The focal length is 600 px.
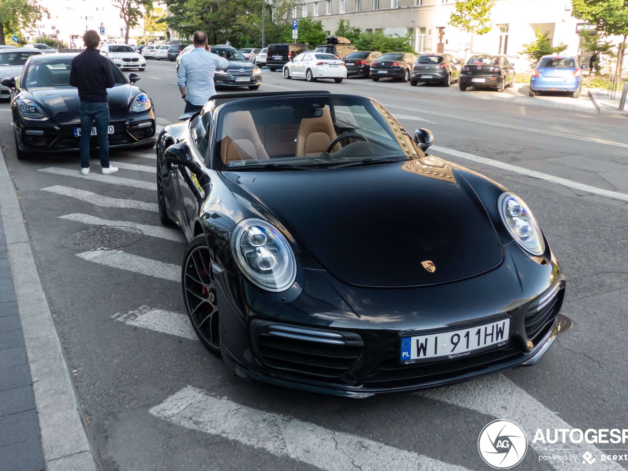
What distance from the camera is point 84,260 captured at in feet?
16.2

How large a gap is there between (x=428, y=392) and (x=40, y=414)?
188 centimetres

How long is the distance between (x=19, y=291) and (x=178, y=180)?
1.36 m

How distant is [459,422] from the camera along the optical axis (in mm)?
2796

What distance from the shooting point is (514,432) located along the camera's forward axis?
2732 mm

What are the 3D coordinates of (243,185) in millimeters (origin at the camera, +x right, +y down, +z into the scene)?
(-399, -284, 3383)

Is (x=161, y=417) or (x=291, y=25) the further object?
(x=291, y=25)

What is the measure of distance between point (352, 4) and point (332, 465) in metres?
57.3

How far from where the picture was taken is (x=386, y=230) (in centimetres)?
300

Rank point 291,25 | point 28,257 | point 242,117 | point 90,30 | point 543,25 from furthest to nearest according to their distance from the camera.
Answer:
point 291,25 > point 543,25 > point 90,30 > point 28,257 > point 242,117

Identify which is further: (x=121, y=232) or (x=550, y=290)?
(x=121, y=232)

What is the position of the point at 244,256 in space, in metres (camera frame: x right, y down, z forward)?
(-0.33, 0.10, 2.81)

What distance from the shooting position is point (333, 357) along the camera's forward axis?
2593 mm

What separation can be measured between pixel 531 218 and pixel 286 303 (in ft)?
5.06

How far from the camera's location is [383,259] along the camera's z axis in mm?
2816

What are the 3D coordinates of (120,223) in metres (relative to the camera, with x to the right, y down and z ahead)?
(-1.96, -0.12, 6.00)

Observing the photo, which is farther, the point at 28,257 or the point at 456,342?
the point at 28,257

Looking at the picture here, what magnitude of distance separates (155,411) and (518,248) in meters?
1.98

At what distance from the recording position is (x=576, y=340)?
356 cm

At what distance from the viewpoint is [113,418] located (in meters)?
2.85

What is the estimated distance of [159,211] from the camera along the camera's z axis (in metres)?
5.96

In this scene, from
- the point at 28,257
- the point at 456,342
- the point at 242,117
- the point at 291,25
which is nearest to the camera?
the point at 456,342

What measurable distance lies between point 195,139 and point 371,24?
170 feet
